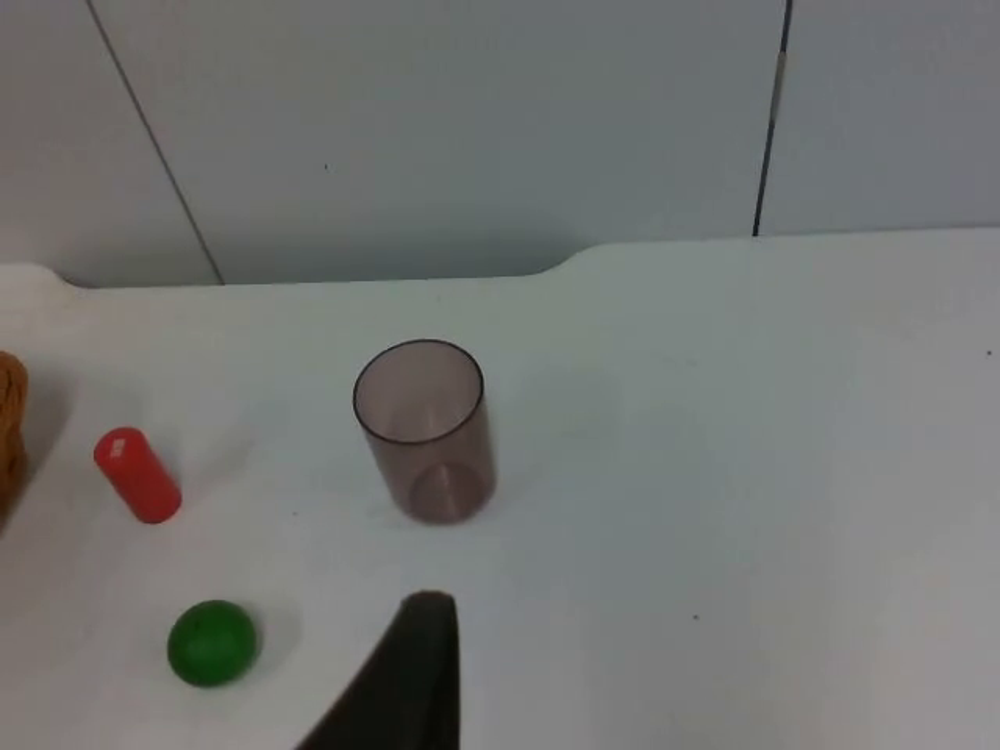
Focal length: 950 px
Query: Before I do anything, I need to know how wide the red cylinder is. In cm, please.
Result: 2.8 cm
Query: For this image, determine the depth of the translucent cup. In cm, please.
Result: 54.3 cm
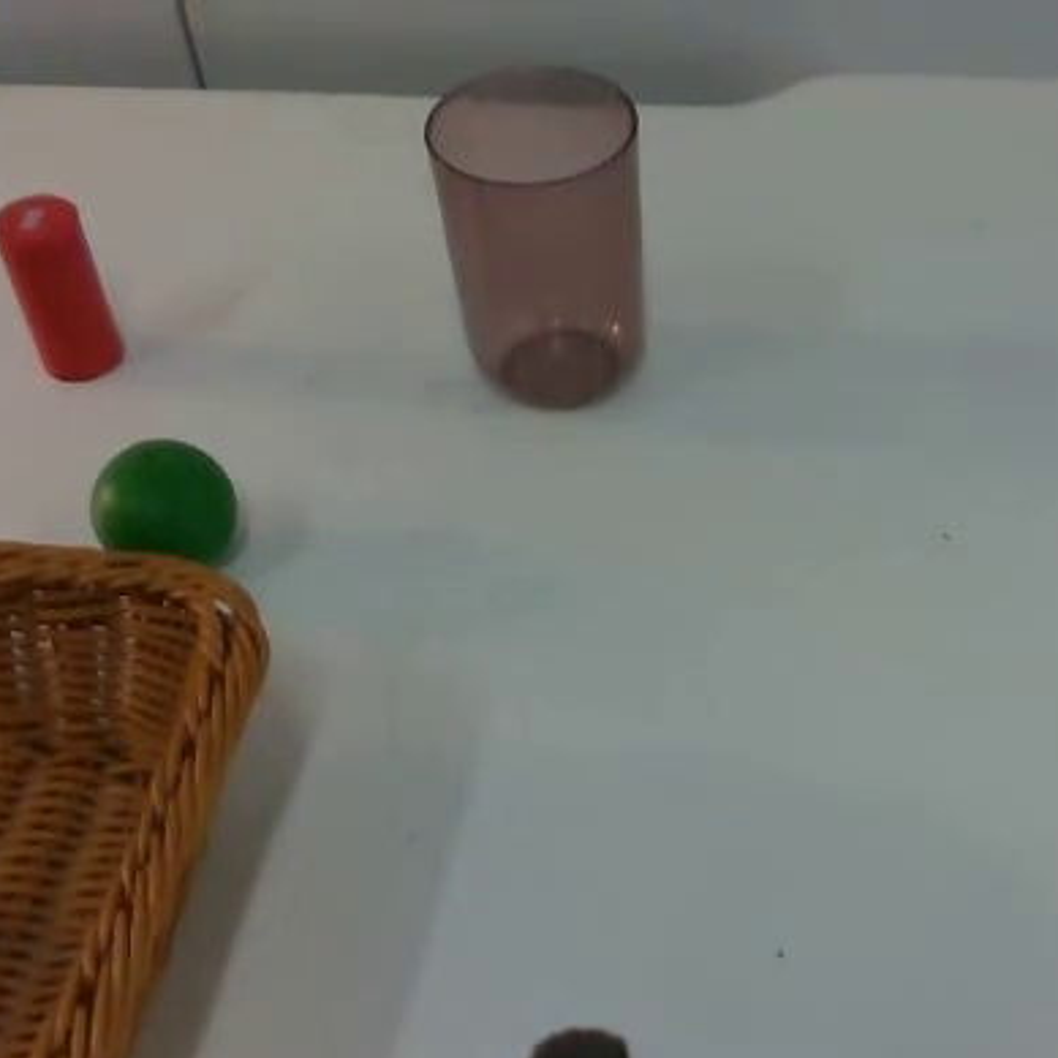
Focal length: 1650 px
Query: Before I do anything, I need to know how wide the cup is. In cm, please.
Result: 6.4 cm
Query: For this image, determine the depth of the red cylinder. In cm, please.
Result: 57.7 cm
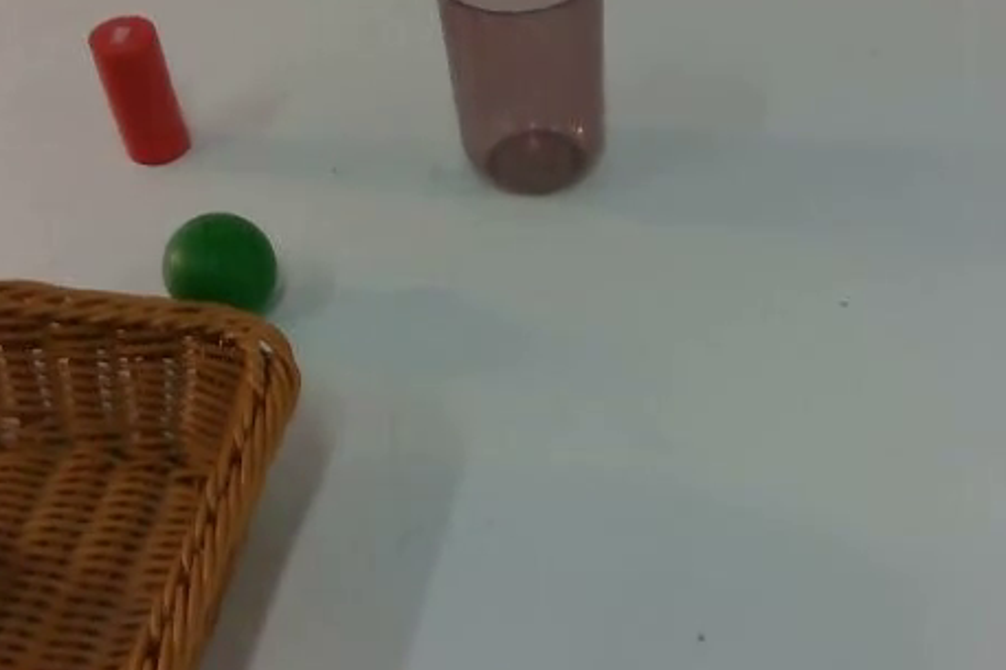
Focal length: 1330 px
Query: For this image, determine the depth of the basket. In cm, please.
Result: 49.5 cm
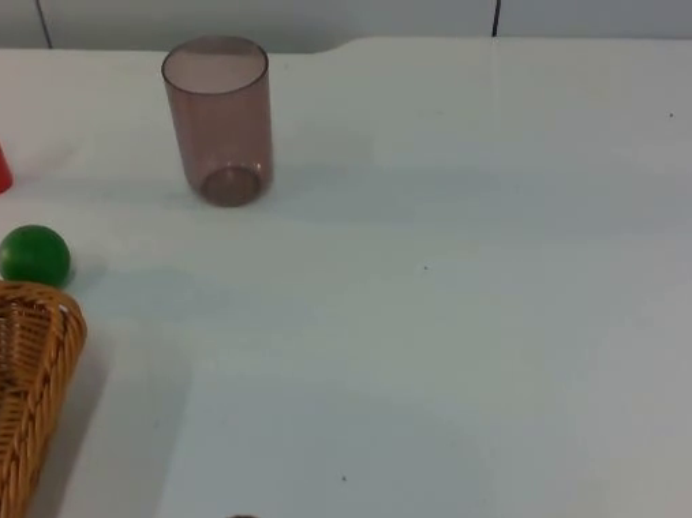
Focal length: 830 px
Query: For this image, determine the depth of the cup. In cm, please.
Result: 57.9 cm
